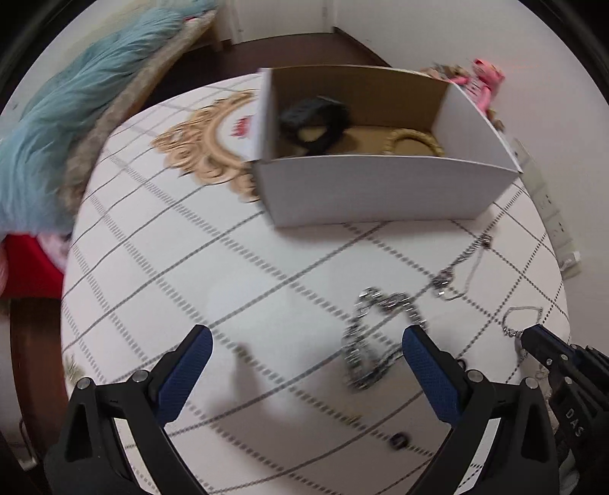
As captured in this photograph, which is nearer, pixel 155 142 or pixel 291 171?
pixel 291 171

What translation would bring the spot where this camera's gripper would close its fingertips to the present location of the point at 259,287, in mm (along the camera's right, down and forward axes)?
(-31, -16, 22)

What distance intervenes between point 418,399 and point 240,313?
0.435ft

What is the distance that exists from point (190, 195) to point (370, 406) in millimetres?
215

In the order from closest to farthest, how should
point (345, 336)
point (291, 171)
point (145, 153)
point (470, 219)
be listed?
1. point (291, 171)
2. point (345, 336)
3. point (470, 219)
4. point (145, 153)

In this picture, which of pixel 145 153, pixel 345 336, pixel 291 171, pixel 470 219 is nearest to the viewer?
pixel 291 171

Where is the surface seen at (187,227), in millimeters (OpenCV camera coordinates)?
(-96, -26, 172)

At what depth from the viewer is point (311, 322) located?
0.471 ft

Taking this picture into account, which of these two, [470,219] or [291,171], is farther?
[470,219]

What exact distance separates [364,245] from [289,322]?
0.242 ft

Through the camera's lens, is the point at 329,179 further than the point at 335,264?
No

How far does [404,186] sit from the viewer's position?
12.4 centimetres

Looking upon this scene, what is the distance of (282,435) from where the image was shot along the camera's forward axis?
0.117 metres

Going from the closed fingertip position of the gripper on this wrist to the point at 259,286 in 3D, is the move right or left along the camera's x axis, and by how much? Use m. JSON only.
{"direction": "left", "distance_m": 0.030}

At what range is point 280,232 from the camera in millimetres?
166

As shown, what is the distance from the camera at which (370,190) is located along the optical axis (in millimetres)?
128

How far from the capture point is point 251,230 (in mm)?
168

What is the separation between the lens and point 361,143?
0.639 feet

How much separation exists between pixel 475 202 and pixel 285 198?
0.140 meters

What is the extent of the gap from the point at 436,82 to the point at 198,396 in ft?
1.057

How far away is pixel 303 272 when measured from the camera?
0.155 meters

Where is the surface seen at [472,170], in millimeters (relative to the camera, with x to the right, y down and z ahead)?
(98, -53, 105)

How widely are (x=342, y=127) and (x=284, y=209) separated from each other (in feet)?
0.338

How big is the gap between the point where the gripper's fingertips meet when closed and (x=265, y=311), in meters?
0.031

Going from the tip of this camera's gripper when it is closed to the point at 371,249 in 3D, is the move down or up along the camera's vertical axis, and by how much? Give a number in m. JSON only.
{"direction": "up", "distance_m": 0.041}

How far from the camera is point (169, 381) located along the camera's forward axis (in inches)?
2.60

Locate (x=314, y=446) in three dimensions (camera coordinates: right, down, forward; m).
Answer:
(0.006, 0.120, 0.114)
